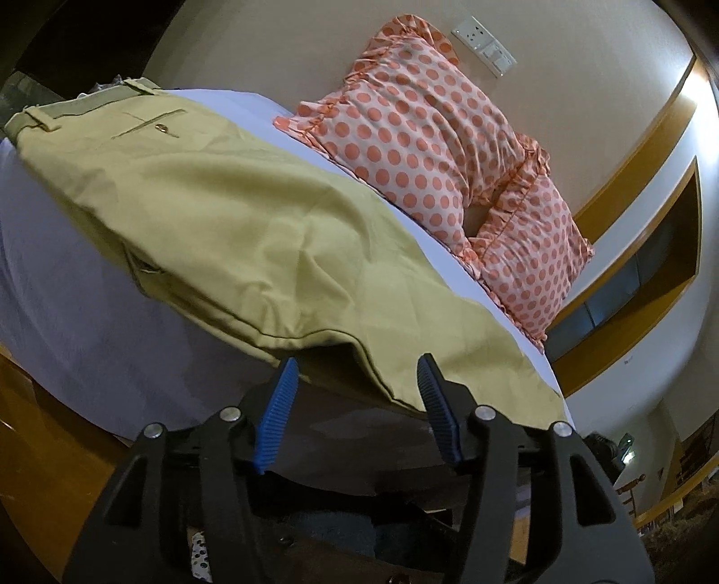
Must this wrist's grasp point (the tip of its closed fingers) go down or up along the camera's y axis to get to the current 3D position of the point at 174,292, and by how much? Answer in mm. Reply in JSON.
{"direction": "up", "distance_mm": 36}

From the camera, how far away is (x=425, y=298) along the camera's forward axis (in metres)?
0.301

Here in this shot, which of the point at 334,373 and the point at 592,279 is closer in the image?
the point at 334,373

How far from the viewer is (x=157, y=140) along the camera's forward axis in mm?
126

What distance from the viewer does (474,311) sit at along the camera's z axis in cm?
32.7

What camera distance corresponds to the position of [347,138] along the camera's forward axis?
0.429 metres

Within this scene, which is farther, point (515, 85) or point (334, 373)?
point (515, 85)

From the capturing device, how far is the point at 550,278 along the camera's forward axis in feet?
2.031

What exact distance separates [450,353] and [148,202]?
0.853 ft

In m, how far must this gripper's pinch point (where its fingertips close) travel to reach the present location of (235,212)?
0.103

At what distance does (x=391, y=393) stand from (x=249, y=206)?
13.5 cm

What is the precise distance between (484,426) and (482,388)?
0.227 m

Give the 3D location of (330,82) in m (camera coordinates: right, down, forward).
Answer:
(-0.069, -0.511, 0.522)

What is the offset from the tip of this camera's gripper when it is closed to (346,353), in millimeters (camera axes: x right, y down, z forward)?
(-6, -4, 10)

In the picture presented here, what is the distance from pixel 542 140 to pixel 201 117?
2.700 feet

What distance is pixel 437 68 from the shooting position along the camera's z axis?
43.6 centimetres

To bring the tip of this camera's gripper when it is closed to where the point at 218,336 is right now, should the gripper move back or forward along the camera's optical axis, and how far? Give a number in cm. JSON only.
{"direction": "back", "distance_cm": 2.2}

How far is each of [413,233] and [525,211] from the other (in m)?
0.375

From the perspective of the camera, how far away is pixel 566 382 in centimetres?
156.7

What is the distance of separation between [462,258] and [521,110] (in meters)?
0.466

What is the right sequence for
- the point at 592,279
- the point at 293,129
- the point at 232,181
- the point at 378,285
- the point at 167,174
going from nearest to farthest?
the point at 167,174 < the point at 232,181 < the point at 378,285 < the point at 293,129 < the point at 592,279

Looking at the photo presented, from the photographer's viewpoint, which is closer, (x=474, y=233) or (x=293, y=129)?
(x=293, y=129)

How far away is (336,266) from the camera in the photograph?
0.175 m

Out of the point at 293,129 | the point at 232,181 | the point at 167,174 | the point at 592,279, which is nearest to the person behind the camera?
the point at 167,174

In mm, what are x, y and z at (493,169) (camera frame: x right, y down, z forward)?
(326, -305, 568)

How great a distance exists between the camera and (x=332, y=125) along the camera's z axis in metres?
0.422

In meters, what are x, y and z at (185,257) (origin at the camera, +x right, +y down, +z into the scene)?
(-0.069, -0.015, 0.094)
